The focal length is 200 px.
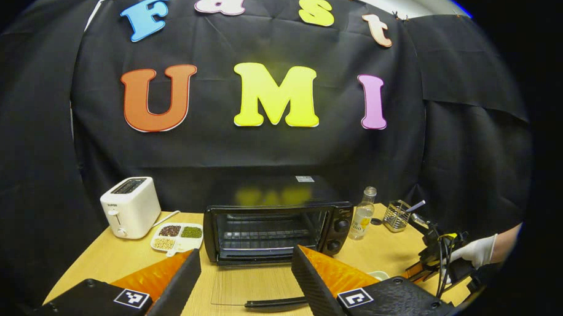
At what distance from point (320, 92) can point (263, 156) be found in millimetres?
379

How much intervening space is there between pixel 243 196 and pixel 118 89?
66.6cm

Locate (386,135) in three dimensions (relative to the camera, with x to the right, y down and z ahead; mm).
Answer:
(508, -124, 840)

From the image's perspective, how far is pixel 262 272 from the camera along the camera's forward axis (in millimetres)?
383

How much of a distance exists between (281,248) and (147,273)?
397 mm

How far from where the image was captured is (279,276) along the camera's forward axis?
0.376 m

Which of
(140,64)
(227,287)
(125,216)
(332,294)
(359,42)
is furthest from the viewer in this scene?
(359,42)

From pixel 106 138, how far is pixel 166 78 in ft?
1.171

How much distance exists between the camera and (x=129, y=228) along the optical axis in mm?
379

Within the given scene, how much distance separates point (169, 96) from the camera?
595mm

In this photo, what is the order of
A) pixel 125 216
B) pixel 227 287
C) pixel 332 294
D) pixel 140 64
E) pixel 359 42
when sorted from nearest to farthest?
pixel 332 294 < pixel 227 287 < pixel 125 216 < pixel 140 64 < pixel 359 42

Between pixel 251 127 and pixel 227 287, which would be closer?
pixel 227 287

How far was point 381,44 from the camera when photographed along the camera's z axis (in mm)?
766

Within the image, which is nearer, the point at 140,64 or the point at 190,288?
the point at 190,288

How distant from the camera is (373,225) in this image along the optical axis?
1.963 ft

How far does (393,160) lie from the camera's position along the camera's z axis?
87.4 centimetres

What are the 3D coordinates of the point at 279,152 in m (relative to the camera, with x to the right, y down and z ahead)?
(-0.007, -0.024, 0.735)

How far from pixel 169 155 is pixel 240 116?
1.011 feet

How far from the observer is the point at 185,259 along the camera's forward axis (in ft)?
0.354

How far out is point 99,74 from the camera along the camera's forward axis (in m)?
0.447

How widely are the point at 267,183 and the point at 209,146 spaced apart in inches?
11.82

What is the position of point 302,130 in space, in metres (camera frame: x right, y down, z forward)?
(0.081, -0.121, 0.750)

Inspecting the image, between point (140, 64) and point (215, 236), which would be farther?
point (140, 64)
